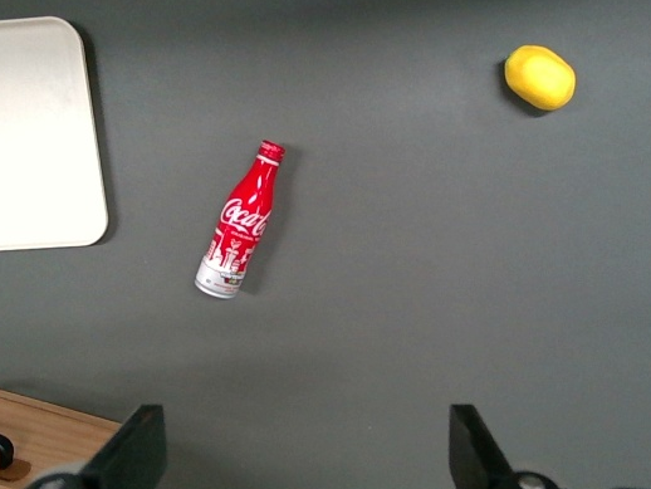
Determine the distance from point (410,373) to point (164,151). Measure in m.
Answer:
0.410 m
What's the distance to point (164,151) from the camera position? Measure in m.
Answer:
0.581 m
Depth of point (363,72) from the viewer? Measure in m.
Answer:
0.554 m
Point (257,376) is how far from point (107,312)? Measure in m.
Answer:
0.208 m
